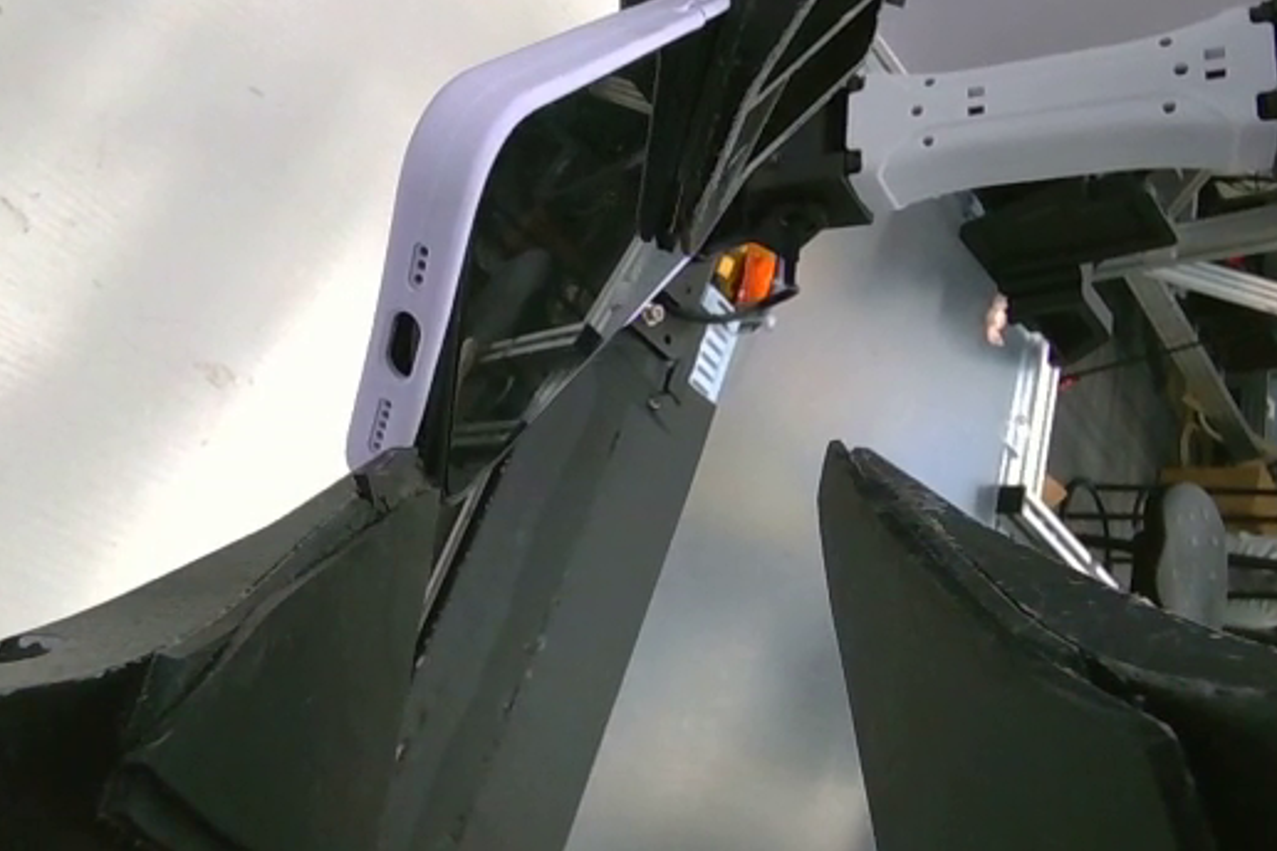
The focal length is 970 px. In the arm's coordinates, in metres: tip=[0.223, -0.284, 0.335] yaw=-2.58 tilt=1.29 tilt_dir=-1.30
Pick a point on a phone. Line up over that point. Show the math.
Phone: at (518, 265)
Spot straight below the gripper: (73, 564)
Gap right in the picture ≈ -0.007 m, after correcting for the viewing angle (in raw pixels, the point is right of the landing spot)
Gap up in the picture ≈ 0.038 m
Picture right, in the arm's axes = (cos(yaw), sin(yaw)) = (cos(-2.58), sin(-2.58)) = (-0.846, -0.533)
Picture up, in the arm's axes = (-sin(yaw), cos(yaw)) = (0.533, -0.846)
Move = gap right · picture right + gap up · picture up = -0.007 · (-0.846, -0.533) + 0.038 · (0.533, -0.846) = (0.026, -0.028) m
Target = tip + move = (0.223, -0.284) + (0.026, -0.028) = (0.249, -0.312) m
Length of the move = √(0.026² + (-0.028)²) = 0.038 m
Lined up before moving (within 0.02 m)? 0.038 ≥ 0.02, so no
